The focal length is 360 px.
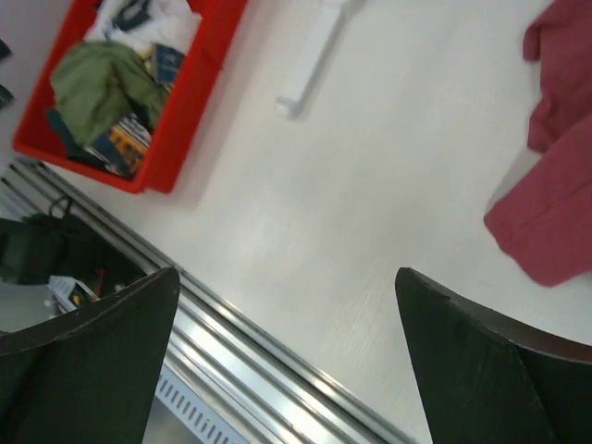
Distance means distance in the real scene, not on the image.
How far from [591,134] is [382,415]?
1.043 ft

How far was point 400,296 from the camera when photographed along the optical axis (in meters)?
0.15

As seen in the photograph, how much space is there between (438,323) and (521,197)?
0.933 feet

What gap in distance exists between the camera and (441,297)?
4.30 inches

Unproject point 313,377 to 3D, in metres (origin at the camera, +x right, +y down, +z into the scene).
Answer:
(0.020, 0.173, 0.410)

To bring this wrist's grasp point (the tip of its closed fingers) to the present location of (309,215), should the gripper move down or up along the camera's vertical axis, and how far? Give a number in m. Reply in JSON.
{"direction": "up", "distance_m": 0.031}

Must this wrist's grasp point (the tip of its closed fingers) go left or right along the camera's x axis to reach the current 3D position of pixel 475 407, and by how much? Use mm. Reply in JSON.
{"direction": "right", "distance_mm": 46}

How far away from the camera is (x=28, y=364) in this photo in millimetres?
65

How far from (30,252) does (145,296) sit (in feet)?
1.35

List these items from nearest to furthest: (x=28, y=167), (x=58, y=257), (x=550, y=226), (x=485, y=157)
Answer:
(x=550, y=226), (x=485, y=157), (x=58, y=257), (x=28, y=167)

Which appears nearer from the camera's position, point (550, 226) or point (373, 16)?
point (550, 226)

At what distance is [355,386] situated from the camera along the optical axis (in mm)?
392

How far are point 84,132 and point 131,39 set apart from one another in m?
0.15

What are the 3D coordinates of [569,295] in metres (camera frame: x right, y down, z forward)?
(0.259, 0.067, 0.339)

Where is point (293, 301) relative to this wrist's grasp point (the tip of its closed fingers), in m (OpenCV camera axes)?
(0.001, 0.071, 0.287)

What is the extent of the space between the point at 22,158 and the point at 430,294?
0.81m

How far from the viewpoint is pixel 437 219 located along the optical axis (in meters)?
0.40

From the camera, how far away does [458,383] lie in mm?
94

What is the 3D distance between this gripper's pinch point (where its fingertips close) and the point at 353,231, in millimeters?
286

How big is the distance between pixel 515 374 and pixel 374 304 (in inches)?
13.38

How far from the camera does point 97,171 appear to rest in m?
0.48

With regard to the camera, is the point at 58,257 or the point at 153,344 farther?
the point at 58,257

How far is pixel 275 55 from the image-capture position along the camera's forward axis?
51.6cm

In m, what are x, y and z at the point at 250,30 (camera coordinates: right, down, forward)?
(-0.069, -0.293, 0.542)

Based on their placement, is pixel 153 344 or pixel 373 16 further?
pixel 373 16

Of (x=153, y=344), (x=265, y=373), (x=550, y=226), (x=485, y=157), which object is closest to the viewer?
(x=153, y=344)

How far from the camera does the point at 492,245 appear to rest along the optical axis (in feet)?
1.22
